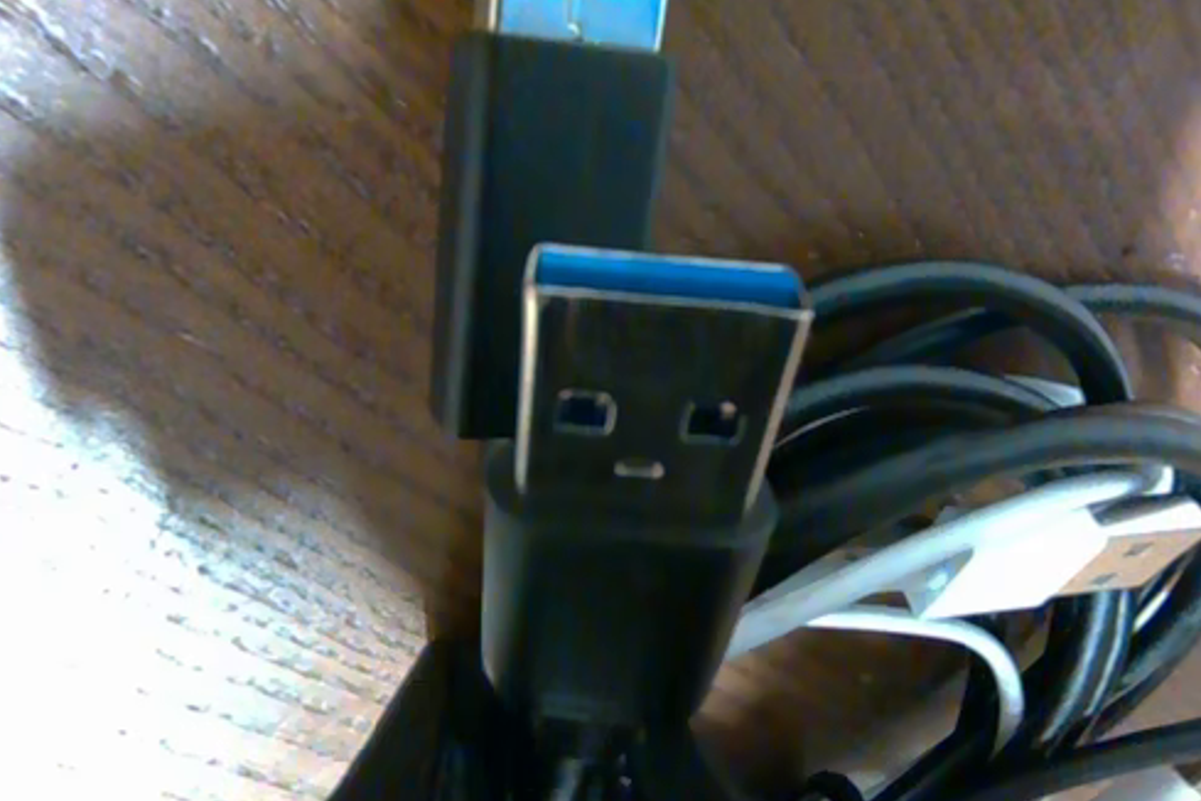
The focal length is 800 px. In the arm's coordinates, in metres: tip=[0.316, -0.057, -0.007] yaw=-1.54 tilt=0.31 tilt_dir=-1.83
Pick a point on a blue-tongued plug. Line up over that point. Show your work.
Blue-tongued plug: at (656, 367)
Where the gripper would land: (518, 654)
Error right in the picture ≈ 0.003 m
Error up in the picture ≈ 0.054 m
Picture right, in the arm's axes = (cos(yaw), sin(yaw)) = (cos(-1.54), sin(-1.54)) = (0.031, -1.000)
Picture up, in the arm's axes = (-sin(yaw), cos(yaw)) = (1.000, 0.031)
Move = error right × picture right + error up × picture up = 0.003 × (0.031, -1.000) + 0.054 × (1.000, 0.031) = (0.054, -0.001) m
Goal = tip + move = (0.316, -0.057) + (0.054, -0.001) = (0.370, -0.058) m
Length of the move = √(0.054² + (-0.001)²) = 0.054 m
Lined up already (within 0.02 m)? 0.054 ≥ 0.02, so no
